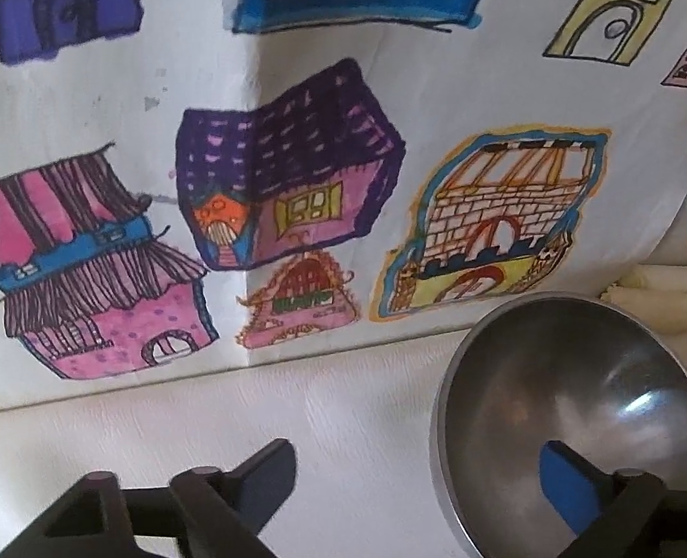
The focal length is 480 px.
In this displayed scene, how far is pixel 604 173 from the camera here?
6.37 inches

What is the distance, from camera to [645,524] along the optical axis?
0.063 metres

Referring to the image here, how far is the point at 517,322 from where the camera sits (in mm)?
181

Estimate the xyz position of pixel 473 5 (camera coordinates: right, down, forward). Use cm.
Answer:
(2.7, -6.5, 9.7)

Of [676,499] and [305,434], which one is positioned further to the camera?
[305,434]

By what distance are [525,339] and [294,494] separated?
0.372 ft

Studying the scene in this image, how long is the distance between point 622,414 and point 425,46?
16.8 cm

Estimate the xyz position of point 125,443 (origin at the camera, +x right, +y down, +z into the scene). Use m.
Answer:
(-0.096, 0.067, 0.184)

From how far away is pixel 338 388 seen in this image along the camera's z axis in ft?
0.684

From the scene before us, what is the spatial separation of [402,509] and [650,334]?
0.131m

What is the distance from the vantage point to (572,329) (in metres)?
0.186

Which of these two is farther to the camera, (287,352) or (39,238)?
(287,352)

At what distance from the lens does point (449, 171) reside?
0.145m

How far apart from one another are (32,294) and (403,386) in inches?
6.20

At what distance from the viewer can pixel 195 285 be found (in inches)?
6.27

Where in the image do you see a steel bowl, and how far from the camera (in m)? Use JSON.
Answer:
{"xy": [575, 424], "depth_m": 0.181}

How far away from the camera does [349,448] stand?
0.637ft

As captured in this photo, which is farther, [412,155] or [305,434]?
[305,434]
